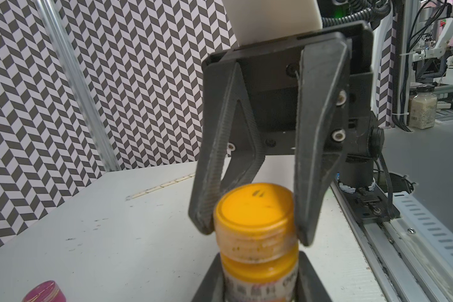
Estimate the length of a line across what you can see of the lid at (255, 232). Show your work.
Actual span ≈ 2.9 cm
Opposite edges: (251, 184), (258, 262)
Span in pixels = √((258 − 251)² + (262 − 184)²) = 78 px
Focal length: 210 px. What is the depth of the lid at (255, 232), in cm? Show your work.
Depth = focal length × actual span ÷ span in pixels = 210 × 2.9 ÷ 78 = 7.8 cm
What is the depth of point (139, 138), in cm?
71.0
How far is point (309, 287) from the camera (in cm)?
7.2
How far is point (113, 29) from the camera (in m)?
0.604
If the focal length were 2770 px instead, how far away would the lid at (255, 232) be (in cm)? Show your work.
Depth = focal length × actual span ÷ span in pixels = 2770 × 2.9 ÷ 78 = 103.0 cm
